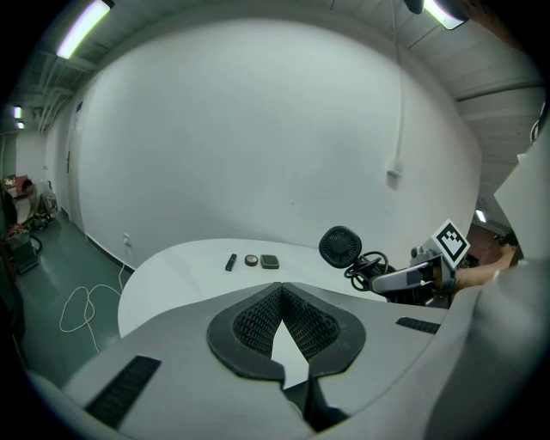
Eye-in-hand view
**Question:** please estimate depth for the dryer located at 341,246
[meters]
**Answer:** 0.199

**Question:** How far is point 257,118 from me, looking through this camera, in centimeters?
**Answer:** 52.1

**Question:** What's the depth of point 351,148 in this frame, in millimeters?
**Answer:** 559

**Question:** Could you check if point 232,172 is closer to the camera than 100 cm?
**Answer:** yes

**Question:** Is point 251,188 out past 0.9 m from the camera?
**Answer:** no

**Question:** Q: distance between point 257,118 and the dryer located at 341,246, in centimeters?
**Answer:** 64.9

